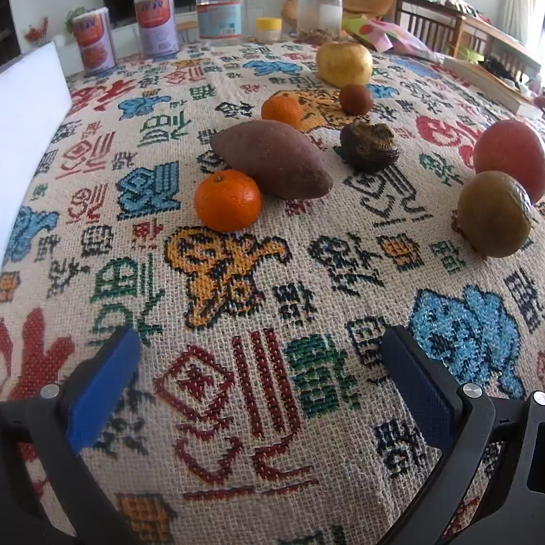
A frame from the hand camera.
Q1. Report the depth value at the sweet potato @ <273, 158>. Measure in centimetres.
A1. About 14.0 cm.

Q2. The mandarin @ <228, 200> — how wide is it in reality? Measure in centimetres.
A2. About 3.3 cm.

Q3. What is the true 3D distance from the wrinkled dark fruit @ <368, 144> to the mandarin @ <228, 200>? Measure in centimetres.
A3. About 10.0 cm.

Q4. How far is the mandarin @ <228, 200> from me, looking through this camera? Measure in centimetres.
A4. About 13.4 cm.

